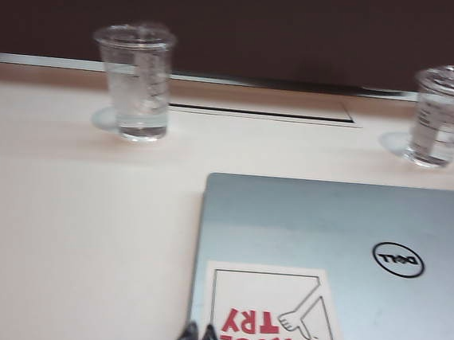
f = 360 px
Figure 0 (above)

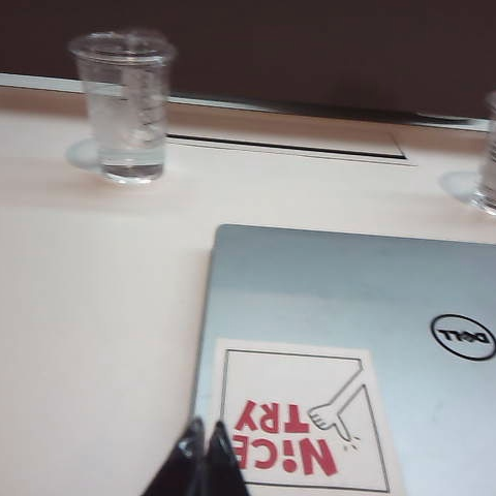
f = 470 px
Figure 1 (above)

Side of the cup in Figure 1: left.
